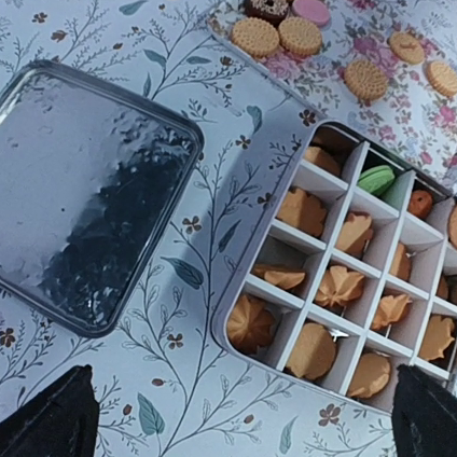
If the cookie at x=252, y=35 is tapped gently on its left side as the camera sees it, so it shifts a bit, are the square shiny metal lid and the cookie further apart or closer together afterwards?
Further apart

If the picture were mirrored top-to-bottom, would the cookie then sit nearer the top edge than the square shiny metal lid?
No

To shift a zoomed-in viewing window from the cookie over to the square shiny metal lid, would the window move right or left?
Left

